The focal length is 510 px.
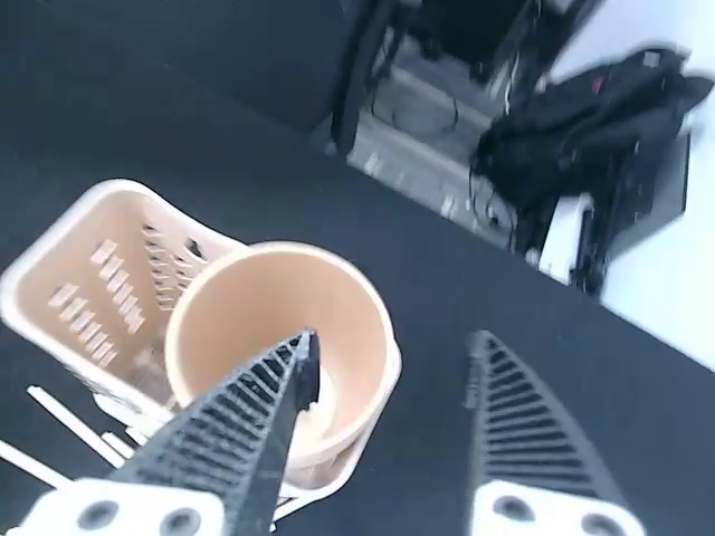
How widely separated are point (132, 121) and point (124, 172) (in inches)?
2.03

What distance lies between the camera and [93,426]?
0.317m

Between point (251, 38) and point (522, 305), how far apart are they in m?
0.368

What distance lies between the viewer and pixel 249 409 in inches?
3.95

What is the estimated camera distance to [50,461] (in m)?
0.304

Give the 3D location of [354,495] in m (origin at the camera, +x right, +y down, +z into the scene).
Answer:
(0.002, 0.152, 0.331)

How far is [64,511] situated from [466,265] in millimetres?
379

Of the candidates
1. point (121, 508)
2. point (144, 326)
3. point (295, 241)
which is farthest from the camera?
point (295, 241)

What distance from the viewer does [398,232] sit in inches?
16.66

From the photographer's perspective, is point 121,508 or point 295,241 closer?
point 121,508

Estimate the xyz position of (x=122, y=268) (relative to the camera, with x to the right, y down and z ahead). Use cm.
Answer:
(-11.5, 0.3, 25.5)

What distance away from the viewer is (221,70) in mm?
537

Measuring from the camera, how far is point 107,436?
31.6cm

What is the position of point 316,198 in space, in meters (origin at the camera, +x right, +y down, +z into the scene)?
(-0.029, -0.054, 0.423)

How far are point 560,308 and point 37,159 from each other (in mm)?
431

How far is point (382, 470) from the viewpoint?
0.341 metres

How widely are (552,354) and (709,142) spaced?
0.644m

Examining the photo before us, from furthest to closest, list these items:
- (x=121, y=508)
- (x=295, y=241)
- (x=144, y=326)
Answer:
(x=295, y=241) → (x=144, y=326) → (x=121, y=508)

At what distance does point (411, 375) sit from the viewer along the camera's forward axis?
14.67 inches

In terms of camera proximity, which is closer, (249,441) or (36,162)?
(249,441)

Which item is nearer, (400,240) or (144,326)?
(144,326)

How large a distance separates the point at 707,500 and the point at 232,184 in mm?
439

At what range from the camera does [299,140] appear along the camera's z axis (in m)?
0.446
